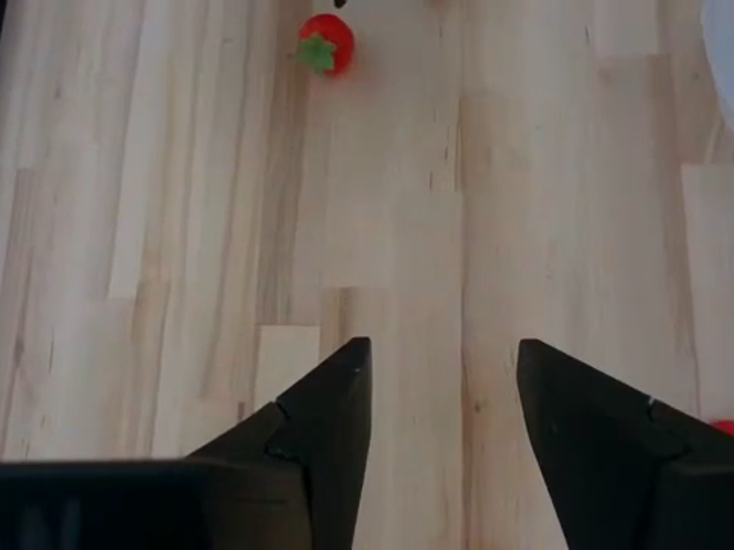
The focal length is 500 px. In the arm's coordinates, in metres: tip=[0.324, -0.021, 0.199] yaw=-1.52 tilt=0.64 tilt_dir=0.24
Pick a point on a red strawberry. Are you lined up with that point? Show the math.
Red strawberry: pixel (324, 52)
Spot straight below the gripper: (467, 400)
Offset right in the picture ≈ -0.086 m
Offset up in the picture ≈ 0.230 m
Picture right, in the arm's axes = (cos(yaw), sin(yaw)) = (cos(-1.52), sin(-1.52)) = (0.051, -0.999)
Picture up, in the arm's axes = (-sin(yaw), cos(yaw)) = (0.999, 0.051)
Move = offset right · picture right + offset up · picture up = -0.086 · (0.051, -0.999) + 0.230 · (0.999, 0.051) = (0.225, 0.098) m
New position = tip + move = (0.324, -0.021) + (0.225, 0.098) = (0.549, 0.077) m
Length of the move = √(0.225² + 0.098²) = 0.245 m
Lined up (within 0.02 m)? 0.245 ≥ 0.02, so no
